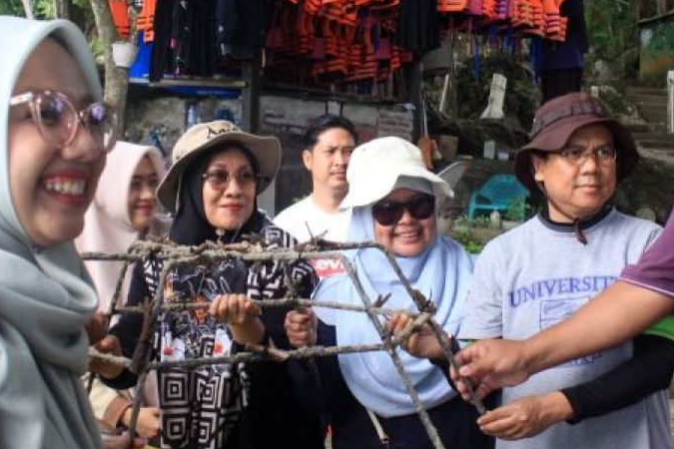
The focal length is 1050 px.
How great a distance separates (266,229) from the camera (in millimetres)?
3220

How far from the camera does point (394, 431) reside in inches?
116

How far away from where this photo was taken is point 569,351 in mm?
2482

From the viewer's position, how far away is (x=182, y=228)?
3344 mm

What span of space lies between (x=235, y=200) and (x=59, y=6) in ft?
18.9

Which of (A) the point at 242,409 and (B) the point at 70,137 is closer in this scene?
(B) the point at 70,137

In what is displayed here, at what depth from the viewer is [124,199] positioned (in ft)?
11.2

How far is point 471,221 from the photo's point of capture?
11652mm

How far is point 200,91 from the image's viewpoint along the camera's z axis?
30.8 feet

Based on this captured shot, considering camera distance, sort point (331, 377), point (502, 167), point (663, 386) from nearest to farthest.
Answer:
point (663, 386) < point (331, 377) < point (502, 167)

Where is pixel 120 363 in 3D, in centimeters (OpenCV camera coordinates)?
(-44, 29, 216)

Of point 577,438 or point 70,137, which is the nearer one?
point 70,137

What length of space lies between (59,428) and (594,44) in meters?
22.5

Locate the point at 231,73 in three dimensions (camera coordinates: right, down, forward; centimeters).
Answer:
(-90, -129, 905)

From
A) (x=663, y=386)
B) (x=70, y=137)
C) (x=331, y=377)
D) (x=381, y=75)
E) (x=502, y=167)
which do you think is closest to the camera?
(x=70, y=137)

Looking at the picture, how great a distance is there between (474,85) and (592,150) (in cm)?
1388

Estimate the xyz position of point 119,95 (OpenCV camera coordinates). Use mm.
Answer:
(-1600, -950, 7812)

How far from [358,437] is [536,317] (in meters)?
0.73

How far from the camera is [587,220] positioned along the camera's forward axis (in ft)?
8.99

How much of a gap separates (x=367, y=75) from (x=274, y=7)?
1.16m

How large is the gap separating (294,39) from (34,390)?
24.5ft

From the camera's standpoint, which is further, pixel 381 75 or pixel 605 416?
pixel 381 75

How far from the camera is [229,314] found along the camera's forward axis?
237 centimetres
